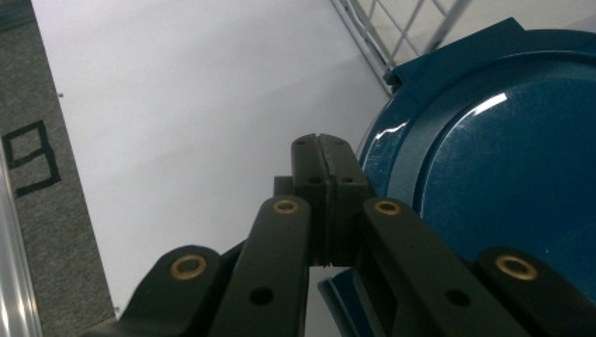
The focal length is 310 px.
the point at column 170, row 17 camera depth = 18.8 cm
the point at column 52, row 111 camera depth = 78.6 cm
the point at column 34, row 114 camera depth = 78.4 cm
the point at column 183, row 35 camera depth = 18.5 cm
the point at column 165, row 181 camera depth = 16.2 cm
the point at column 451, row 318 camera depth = 4.7 cm
